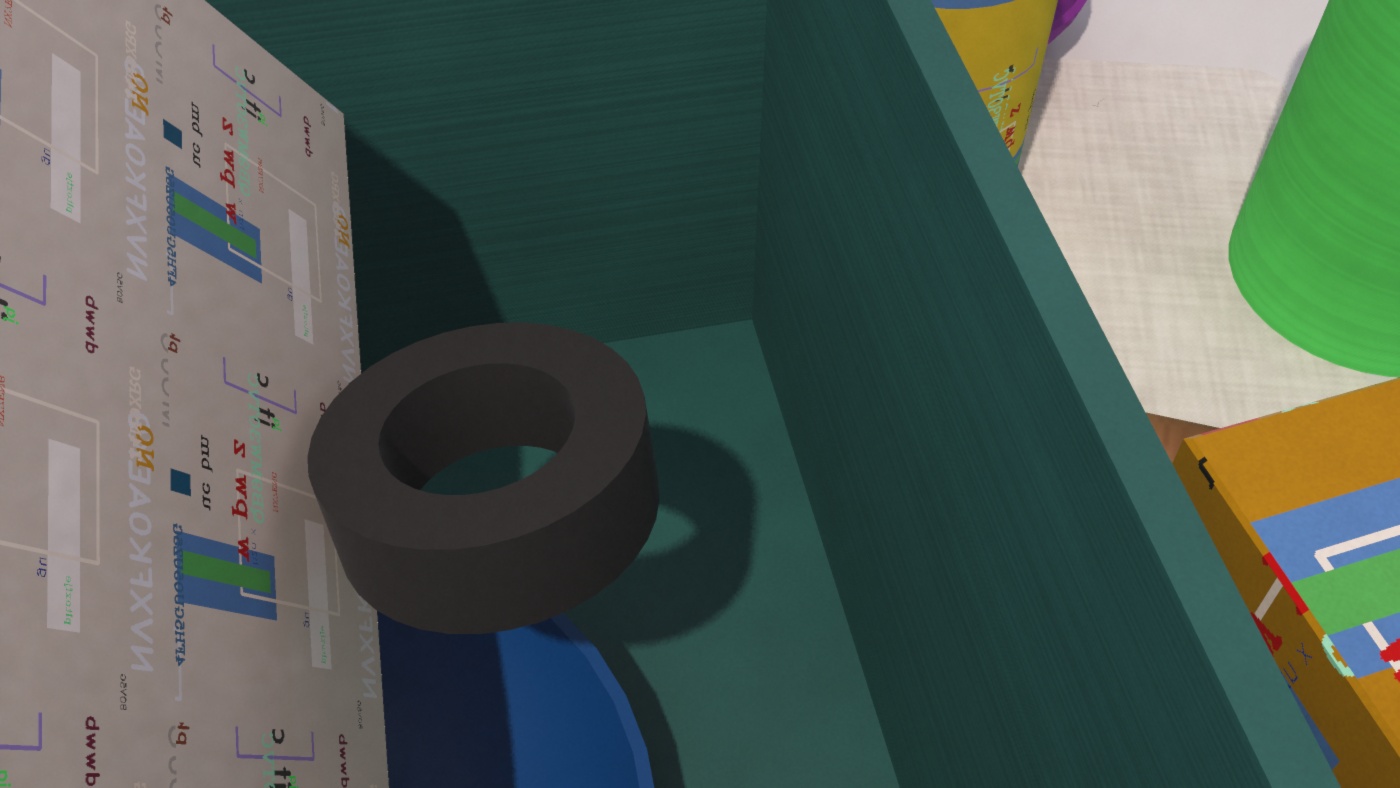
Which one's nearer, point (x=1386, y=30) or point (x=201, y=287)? Point (x=201, y=287).
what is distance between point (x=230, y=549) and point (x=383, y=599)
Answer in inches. 1.0 inches.
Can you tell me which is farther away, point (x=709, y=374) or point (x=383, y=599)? Point (x=709, y=374).
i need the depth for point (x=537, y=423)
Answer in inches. 9.6 inches.
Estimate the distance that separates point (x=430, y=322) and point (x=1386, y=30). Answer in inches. 10.1 inches.
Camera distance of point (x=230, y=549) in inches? 8.1 inches.
